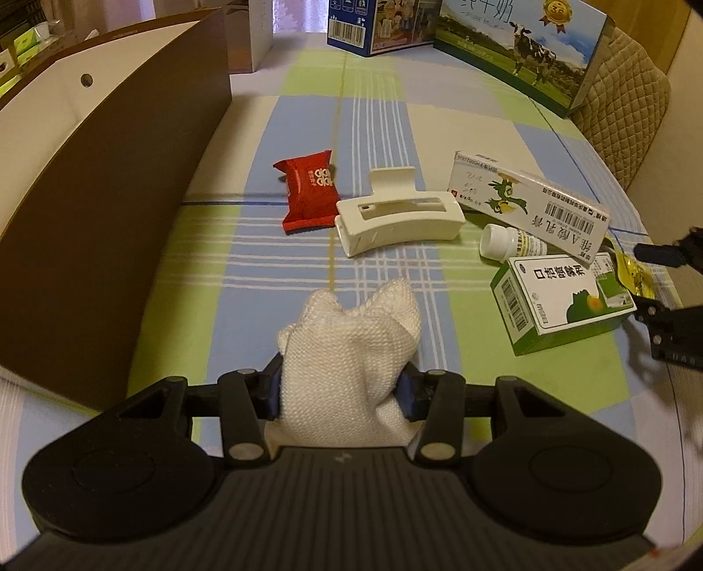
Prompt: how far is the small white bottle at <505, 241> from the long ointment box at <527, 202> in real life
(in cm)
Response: Roughly 3.4 cm.

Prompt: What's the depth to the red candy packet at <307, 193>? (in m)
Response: The depth is 0.220 m.

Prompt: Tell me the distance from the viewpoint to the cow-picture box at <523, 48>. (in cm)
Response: Close to 35.3 cm.

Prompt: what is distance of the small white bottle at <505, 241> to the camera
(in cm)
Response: 20.3 cm or so.

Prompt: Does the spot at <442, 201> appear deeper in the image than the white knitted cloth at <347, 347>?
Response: Yes

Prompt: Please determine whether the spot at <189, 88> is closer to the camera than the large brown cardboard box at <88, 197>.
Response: No

